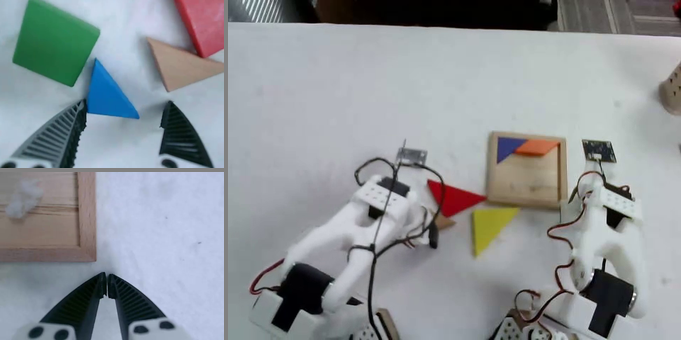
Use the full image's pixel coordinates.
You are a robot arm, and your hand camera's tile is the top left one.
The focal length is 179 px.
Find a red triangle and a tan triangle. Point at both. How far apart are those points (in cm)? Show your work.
Red triangle: at (200, 13), depth ≈ 8.7 cm
Tan triangle: at (180, 67), depth ≈ 10.0 cm
Gap across the image ≈ 2.6 cm
Depth gap = 10.0 - 8.7 = 1.3 cm
Straight-line distance = √(gap across the image² + depth gap²) = √(2.6² + 1.3²) = 2.9 cm
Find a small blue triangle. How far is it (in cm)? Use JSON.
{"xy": [106, 94], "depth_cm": 11.3}
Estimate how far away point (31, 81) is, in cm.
11.7
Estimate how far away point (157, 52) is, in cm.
9.8
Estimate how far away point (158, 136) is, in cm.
13.5
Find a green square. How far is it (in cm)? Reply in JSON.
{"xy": [55, 41], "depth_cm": 9.4}
